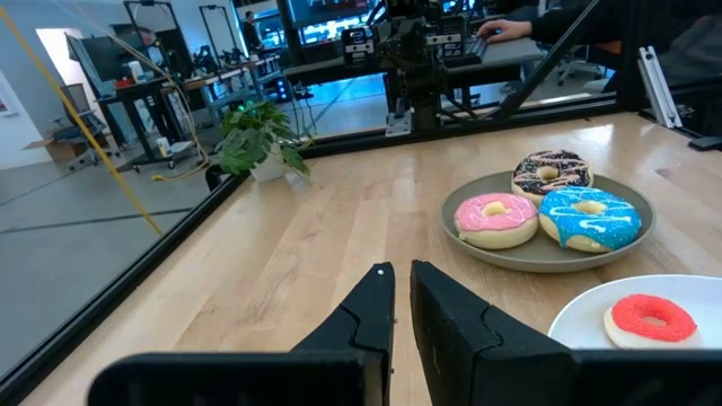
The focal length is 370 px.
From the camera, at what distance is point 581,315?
0.867 ft

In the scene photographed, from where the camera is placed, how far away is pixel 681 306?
0.845 feet

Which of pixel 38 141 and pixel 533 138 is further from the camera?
pixel 38 141

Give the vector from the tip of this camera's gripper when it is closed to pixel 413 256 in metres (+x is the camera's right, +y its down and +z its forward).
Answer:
(0.044, 0.035, 0.290)

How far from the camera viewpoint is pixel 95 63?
3417 millimetres

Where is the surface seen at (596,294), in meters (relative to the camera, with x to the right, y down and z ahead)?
(0.177, 0.067, 0.275)

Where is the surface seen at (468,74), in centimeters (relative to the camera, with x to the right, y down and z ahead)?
(31.9, -40.2, 110.7)

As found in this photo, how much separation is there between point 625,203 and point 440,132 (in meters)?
0.421

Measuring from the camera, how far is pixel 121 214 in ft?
9.979

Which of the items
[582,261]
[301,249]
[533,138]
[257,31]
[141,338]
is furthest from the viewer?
[257,31]

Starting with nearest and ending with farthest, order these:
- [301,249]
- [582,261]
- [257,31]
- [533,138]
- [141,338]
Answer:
[582,261], [141,338], [301,249], [533,138], [257,31]

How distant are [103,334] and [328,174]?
41.3cm

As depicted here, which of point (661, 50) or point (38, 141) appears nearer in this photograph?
point (661, 50)

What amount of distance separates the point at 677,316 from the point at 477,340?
0.269 meters

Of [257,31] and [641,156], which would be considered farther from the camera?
[257,31]

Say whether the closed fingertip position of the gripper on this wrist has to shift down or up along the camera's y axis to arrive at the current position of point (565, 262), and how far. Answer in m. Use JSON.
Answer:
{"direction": "down", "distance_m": 0.028}

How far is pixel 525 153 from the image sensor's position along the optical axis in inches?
23.17

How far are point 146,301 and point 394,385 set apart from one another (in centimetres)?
32.0

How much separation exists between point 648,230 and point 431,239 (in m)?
0.203

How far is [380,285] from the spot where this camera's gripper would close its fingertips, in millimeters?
25

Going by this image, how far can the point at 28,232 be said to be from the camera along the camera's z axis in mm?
3103

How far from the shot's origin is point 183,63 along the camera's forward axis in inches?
144.03

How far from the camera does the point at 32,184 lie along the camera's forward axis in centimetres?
405.3

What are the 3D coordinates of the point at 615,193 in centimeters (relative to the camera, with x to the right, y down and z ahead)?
(27.3, -1.5, 39.2)

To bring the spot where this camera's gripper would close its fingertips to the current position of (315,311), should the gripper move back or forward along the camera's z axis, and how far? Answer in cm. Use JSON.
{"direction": "forward", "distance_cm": 24.0}

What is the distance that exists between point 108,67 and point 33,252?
1.876 meters

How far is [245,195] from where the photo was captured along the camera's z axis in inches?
26.27
